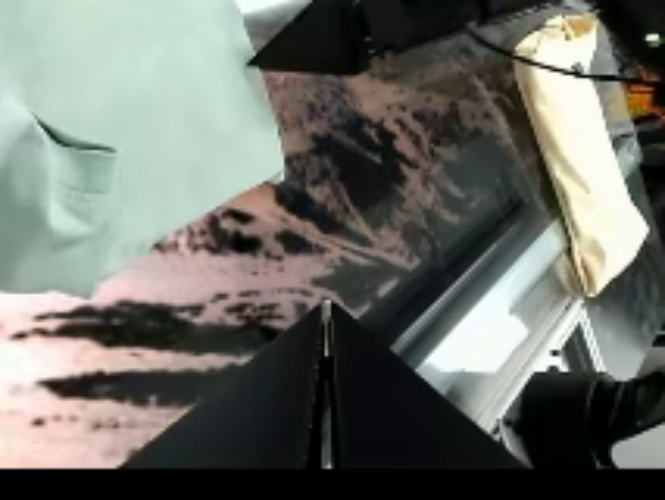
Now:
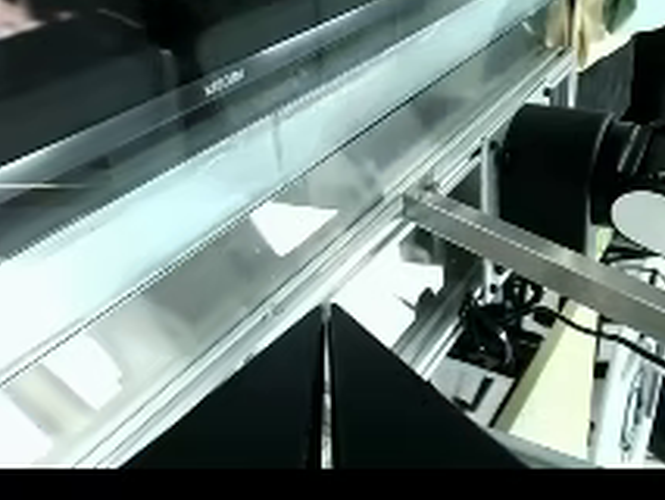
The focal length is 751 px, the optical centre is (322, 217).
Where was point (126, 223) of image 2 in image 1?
out of view
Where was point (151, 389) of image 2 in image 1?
out of view
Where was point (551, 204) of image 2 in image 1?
[563, 454]
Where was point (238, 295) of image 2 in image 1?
out of view
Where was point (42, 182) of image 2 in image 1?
out of view
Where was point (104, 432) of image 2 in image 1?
out of view
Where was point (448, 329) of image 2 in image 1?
out of view
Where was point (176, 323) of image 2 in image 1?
out of view
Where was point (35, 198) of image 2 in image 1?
out of view
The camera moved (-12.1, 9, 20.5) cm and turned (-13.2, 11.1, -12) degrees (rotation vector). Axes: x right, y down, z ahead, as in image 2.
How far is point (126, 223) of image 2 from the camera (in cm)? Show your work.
In image 1: out of view, so can't triangulate
Estimated depth ≈ 29.3 cm
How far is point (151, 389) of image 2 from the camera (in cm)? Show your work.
In image 1: out of view, so can't triangulate
Estimated depth ≈ 32.3 cm
